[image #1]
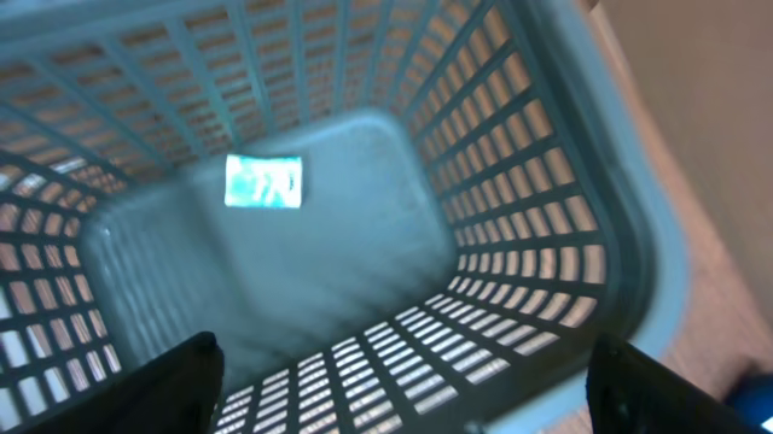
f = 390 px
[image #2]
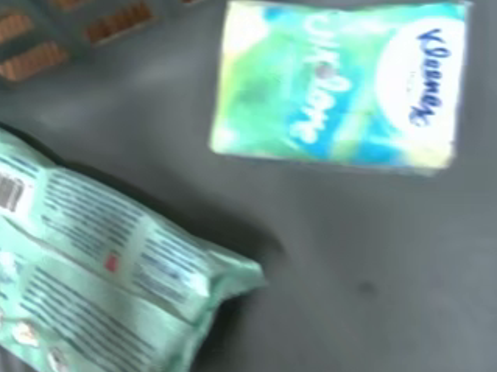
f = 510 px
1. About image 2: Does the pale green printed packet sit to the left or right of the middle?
Right.
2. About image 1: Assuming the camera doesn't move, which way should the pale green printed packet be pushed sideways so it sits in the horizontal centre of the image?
Right.
